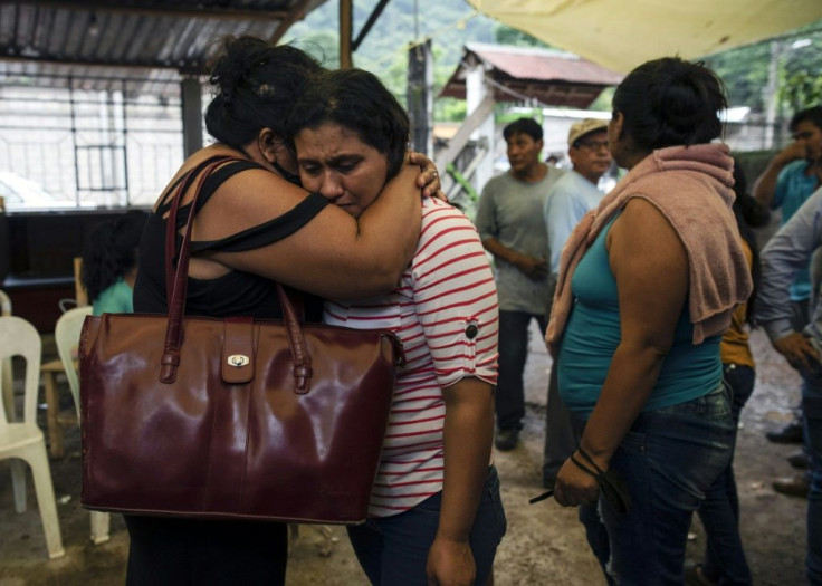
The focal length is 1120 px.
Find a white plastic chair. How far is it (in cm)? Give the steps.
Position in the image: (68, 362)
Endpoints: (66, 313), (99, 543)
Size in pixels = sqrt((99 - 66)^2 + (543 - 313)^2) = 232 px
True size: about 82.0 cm
Depth = focal length * true size / size in pixels = 1120 * 82.0 / 232 = 395.9 cm
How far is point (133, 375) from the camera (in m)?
1.949
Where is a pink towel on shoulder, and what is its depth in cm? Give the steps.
Position in the image: (690, 218)
Endpoints: (545, 336), (733, 182)
Size in pixels = sqrt((733 - 545)^2 + (336 - 182)^2) = 243 px
True size: about 50.6 cm
Depth = focal length * true size / size in pixels = 1120 * 50.6 / 243 = 233.2 cm
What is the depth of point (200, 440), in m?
1.944
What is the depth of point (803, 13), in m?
4.282
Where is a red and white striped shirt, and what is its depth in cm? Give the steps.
Position in the image: (432, 348)
Endpoints: (399, 511), (455, 210)
Size in pixels = sqrt((455 - 399)^2 + (511 - 210)^2) = 306 px
True size: about 56.5 cm
Depth = focal length * true size / size in pixels = 1120 * 56.5 / 306 = 206.8 cm
